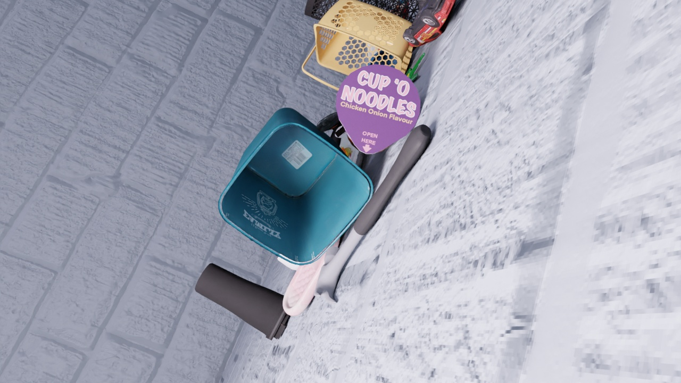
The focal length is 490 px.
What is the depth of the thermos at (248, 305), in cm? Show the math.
Opposite edges: (203, 270), (286, 325)
Actual size across the view ≈ 22.7 cm
Size in the image = √((286 − 203)² + (325 − 270)²) = 100 px
Distance = focal length × actual size ÷ size in the image = 490 × 22.7 ÷ 100 = 111.2 cm
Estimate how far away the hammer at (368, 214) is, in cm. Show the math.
Opposite edges: (424, 124), (322, 294)
Actual size across the view ≈ 26.7 cm
Size in the image = √((424 − 322)² + (294 − 124)²) = 198 px
Distance = focal length × actual size ÷ size in the image = 490 × 26.7 ÷ 198 = 66.1 cm
